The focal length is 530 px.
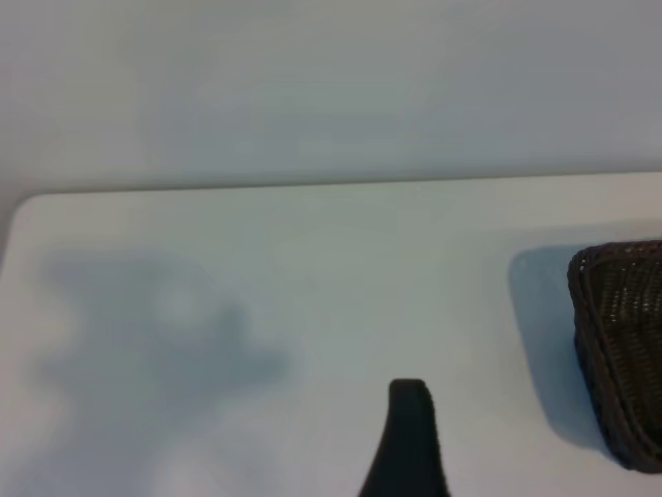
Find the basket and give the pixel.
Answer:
[621,352]

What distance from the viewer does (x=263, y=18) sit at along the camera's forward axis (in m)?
0.530

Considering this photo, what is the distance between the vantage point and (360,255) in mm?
643

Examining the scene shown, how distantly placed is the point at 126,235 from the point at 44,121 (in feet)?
0.518

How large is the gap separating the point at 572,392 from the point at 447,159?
0.335 meters

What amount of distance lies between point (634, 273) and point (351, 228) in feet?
1.061

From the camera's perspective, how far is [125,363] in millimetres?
561

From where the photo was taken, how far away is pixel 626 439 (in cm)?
48.7

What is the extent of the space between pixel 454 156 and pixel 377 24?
0.249 meters

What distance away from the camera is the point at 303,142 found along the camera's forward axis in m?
0.688

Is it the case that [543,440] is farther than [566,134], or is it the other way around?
[566,134]

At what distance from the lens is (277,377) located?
56.1 cm

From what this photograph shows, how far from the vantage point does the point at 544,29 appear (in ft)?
1.879

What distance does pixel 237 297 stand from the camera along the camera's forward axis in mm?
605

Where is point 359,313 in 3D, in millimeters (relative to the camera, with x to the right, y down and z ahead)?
(25, 88, 603)

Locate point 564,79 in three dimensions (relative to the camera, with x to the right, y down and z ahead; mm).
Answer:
(268, -184, 636)

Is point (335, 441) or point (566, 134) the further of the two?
point (566, 134)
